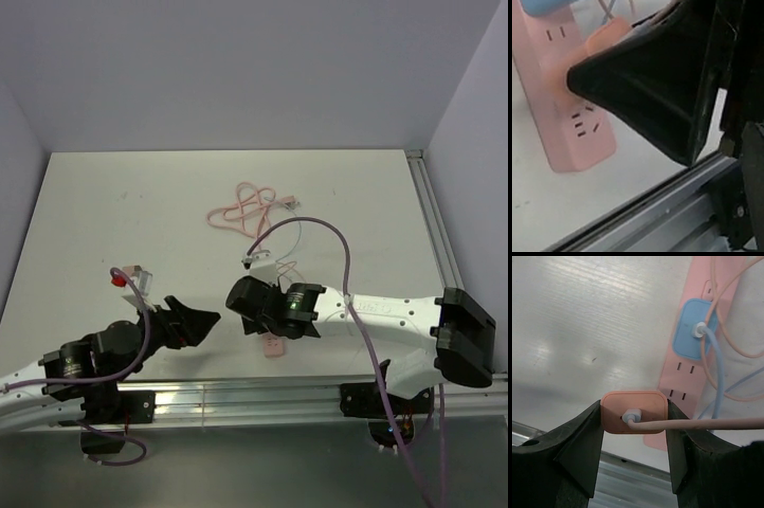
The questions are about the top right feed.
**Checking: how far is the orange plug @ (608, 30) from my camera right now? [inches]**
About 11 inches.

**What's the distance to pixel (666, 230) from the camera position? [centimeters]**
About 44 centimeters.

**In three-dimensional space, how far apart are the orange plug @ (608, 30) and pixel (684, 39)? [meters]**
About 0.07 meters.

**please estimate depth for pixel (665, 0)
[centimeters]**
About 49 centimeters.

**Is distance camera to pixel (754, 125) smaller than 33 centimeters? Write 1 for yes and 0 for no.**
1

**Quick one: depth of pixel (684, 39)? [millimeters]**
About 210 millimeters.

